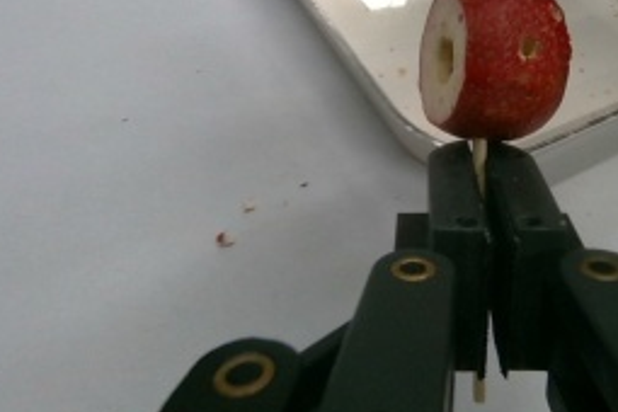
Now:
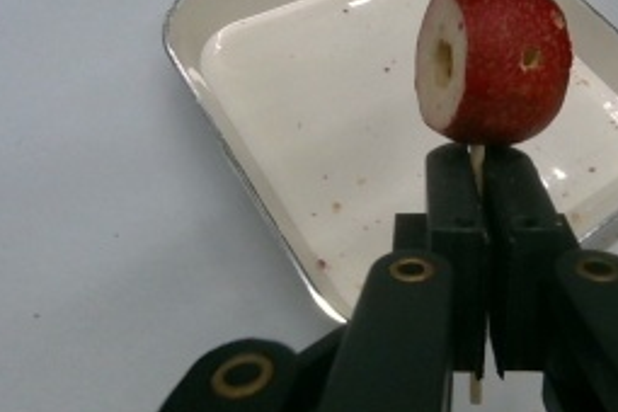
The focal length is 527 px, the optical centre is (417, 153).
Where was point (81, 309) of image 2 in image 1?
[169, 122]
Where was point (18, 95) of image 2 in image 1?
out of view
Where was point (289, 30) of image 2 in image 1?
out of view
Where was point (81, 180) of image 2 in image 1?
[170, 29]
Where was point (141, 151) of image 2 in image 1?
[225, 16]
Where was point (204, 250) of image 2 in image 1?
[281, 94]
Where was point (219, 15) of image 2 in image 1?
out of view
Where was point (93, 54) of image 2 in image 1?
out of view
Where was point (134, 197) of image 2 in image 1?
[218, 48]
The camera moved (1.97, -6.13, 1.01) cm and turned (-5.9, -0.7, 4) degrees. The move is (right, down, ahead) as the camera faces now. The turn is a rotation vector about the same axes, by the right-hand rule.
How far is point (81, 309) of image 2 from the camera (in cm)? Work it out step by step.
Match in image 1: (169, 122)
Lens distortion: small
Without the rotation = (169, 122) rotated by (5.9, 0.7, -4) degrees = (171, 85)
Shift in y = 85 − 309 = -224 px
Pixels from centre = 85 − 153 = -68 px
Depth = (focal length × move down − pixels from centre × move ahead) ÷ shift = (527 × (-6.13) − (-68) × 1.01) ÷ (-224) = (-3230.51 − (-68.68)) ÷ (-224) = -3161.83 ÷ (-224) = 14.1 cm
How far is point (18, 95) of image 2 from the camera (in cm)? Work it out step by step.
Match in image 1: out of view, so can't triangulate
Depth by eye ≈ 17.2 cm
